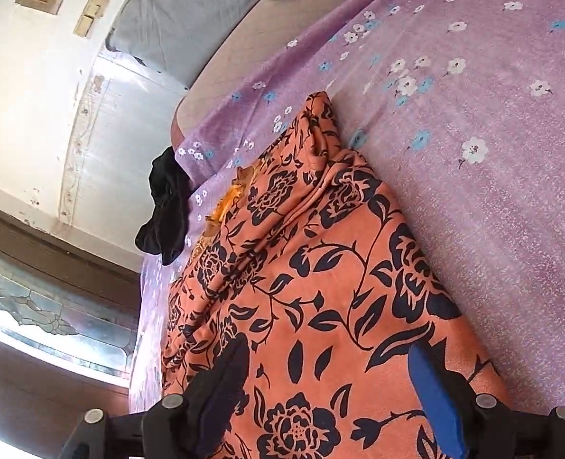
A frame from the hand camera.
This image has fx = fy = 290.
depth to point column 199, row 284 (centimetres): 39.1
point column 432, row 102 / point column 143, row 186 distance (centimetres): 116.8
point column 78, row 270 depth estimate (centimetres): 117.9
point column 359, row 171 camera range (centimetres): 23.3
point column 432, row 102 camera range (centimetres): 21.9
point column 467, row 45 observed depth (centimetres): 20.6
